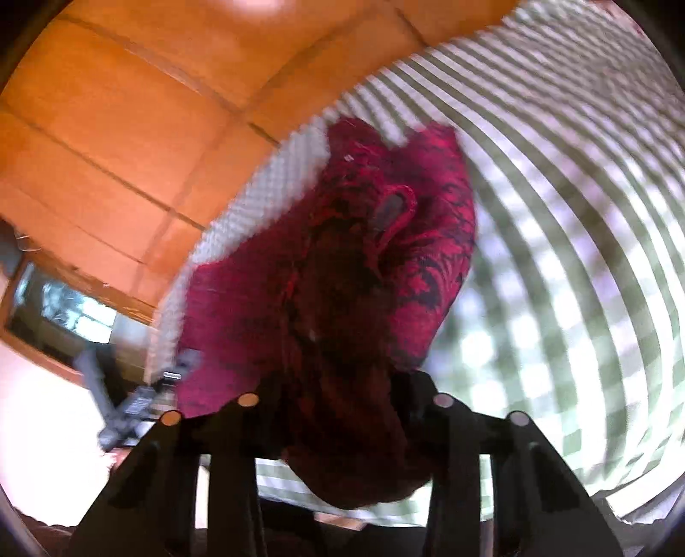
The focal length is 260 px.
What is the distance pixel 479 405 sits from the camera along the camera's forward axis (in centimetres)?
13.8

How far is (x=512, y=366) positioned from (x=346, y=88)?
0.567 metres

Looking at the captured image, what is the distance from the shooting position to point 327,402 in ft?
0.294

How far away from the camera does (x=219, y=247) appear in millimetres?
569

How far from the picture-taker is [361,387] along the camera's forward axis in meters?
0.089

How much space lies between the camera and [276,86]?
423mm

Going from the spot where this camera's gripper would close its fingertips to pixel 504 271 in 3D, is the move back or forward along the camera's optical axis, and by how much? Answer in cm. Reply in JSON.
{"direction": "forward", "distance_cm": 2.6}

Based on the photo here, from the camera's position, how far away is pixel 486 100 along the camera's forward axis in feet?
0.681

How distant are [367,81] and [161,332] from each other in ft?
2.886

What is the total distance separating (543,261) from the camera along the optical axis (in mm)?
138

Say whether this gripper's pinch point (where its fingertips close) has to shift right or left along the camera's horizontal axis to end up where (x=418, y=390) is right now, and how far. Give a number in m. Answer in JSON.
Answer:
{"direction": "right", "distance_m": 0.025}

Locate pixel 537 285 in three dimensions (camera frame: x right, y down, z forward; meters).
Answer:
(0.128, -0.002, 0.137)

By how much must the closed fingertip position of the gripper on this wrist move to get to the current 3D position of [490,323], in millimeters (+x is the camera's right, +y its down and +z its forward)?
(98, -13, 23)

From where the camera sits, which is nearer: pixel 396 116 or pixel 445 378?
pixel 445 378

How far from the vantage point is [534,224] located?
5.81 inches

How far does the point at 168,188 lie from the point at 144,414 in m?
0.652

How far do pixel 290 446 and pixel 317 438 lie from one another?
12mm

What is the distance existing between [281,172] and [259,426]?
49.2 cm

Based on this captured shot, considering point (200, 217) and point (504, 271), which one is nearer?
point (504, 271)

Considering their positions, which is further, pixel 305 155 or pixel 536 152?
pixel 305 155

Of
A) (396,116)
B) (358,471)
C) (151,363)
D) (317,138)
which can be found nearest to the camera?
(358,471)

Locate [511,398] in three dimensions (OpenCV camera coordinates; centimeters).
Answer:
(10.5, 6.8, 12.6)

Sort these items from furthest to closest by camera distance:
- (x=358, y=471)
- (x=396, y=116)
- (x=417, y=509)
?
1. (x=396, y=116)
2. (x=417, y=509)
3. (x=358, y=471)

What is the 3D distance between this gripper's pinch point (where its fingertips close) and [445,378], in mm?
81

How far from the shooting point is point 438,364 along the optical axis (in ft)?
0.551

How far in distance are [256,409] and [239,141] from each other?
633 millimetres

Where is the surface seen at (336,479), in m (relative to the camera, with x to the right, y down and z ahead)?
(-0.002, 0.071, 0.079)
